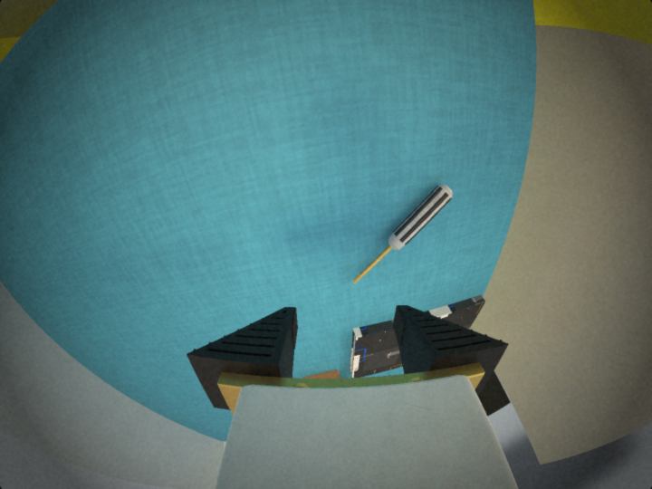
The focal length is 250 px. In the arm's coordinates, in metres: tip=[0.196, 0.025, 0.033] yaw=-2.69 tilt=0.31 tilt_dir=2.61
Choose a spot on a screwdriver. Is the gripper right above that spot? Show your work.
Screwdriver: at (414, 223)
Spot straight below the gripper: (314, 208)
Error right in the picture ≈ 0.082 m
Error up in the picture ≈ -0.013 m
Picture right, in the arm's axes = (cos(yaw), sin(yaw)) = (cos(-2.69), sin(-2.69)) = (-0.900, -0.436)
Picture up, in the arm's axes = (-sin(yaw), cos(yaw)) = (0.436, -0.900)
Move = error right × picture right + error up × picture up = 0.082 × (-0.900, -0.436) + (-0.013) × (0.436, -0.900) = (-0.079, -0.024) m
New position = tip + move = (0.196, 0.025) + (-0.079, -0.024) = (0.117, 0.001) m
Length of the move = √((-0.079)² + (-0.024)²) = 0.083 m
Lined up (within 0.02 m)? 0.083 ≥ 0.02, so no
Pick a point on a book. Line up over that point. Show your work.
Book: at (383, 340)
Spot straight below the gripper: (314, 208)
Error right in the picture ≈ 0.085 m
Error up in the picture ≈ -0.196 m
Picture right, in the arm's axes = (cos(yaw), sin(yaw)) = (cos(-2.69), sin(-2.69)) = (-0.900, -0.436)
Picture up, in the arm's axes = (-sin(yaw), cos(yaw)) = (0.436, -0.900)
Move = error right × picture right + error up × picture up = 0.085 × (-0.900, -0.436) + (-0.196) × (0.436, -0.900) = (-0.162, 0.139) m
New position = tip + move = (0.196, 0.025) + (-0.162, 0.139) = (0.034, 0.164) m
Length of the move = √((-0.162)² + 0.139²) = 0.213 m
Lined up to begin with (within 0.02 m)? 0.213 ≥ 0.02, so no
